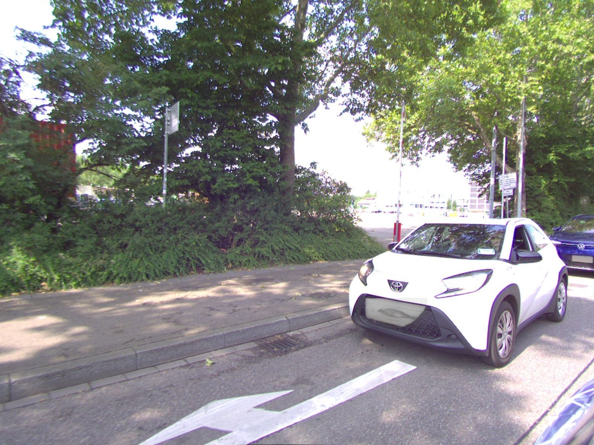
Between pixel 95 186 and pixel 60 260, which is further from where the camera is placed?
pixel 95 186

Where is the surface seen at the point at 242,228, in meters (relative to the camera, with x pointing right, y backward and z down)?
(-1.35, -9.09, 0.16)

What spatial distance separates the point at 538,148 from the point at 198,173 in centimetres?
2428

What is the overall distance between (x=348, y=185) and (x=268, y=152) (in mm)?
3078

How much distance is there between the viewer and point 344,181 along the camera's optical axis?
1136 cm

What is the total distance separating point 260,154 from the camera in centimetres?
955

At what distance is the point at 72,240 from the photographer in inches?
253

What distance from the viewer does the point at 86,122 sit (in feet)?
21.1

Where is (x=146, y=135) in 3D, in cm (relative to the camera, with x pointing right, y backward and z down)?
(-319, -767, -178)

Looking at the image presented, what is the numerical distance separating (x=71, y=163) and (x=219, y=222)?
3184 millimetres

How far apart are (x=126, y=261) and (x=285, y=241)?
3.82 meters

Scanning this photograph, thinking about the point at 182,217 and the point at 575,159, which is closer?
the point at 182,217

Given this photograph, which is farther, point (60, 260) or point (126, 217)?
point (126, 217)

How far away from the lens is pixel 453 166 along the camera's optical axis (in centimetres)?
2769

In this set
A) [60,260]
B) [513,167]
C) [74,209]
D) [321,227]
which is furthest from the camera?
[513,167]

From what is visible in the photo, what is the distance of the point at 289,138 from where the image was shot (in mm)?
10248

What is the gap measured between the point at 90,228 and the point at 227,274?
274 centimetres

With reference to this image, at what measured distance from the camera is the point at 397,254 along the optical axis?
4601 mm

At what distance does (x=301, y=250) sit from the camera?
947cm

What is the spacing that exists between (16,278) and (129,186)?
2.73 metres

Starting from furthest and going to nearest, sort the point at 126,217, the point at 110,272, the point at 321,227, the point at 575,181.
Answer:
the point at 575,181, the point at 321,227, the point at 126,217, the point at 110,272

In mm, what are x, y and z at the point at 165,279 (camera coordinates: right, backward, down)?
(-2483, -6866, 1025)

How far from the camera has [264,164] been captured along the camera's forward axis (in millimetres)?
9503
